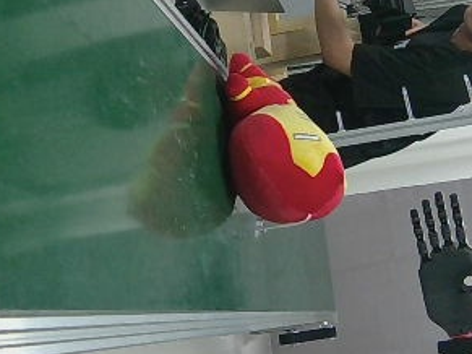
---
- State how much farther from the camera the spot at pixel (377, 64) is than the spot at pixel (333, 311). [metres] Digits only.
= 0.45
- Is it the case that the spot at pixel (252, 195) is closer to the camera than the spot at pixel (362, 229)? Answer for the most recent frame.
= yes
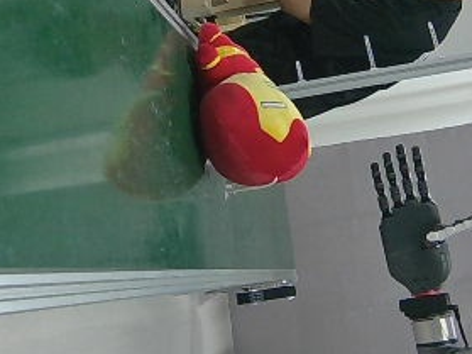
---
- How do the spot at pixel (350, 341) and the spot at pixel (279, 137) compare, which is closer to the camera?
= spot at pixel (279, 137)
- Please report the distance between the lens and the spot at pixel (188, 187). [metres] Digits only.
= 0.78
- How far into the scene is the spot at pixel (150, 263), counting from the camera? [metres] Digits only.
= 0.61
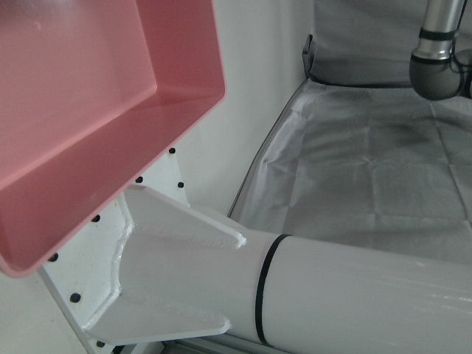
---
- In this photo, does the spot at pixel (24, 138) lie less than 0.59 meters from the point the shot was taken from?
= yes
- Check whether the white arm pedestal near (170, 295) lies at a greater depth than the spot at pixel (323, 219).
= no
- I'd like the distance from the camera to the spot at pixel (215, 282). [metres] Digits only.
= 0.36
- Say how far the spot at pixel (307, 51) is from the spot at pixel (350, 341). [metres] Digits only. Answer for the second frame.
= 0.71
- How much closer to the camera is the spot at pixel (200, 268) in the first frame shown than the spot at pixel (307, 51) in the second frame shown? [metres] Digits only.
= 1.34
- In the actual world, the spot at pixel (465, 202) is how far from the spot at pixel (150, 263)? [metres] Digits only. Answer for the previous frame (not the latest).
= 1.27
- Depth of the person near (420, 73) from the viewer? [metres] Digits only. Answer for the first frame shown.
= 1.91
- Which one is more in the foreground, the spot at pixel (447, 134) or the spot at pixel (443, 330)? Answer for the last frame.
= spot at pixel (443, 330)
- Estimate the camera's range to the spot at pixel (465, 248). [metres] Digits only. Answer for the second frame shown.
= 1.73
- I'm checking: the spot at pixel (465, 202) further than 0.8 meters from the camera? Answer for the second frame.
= yes
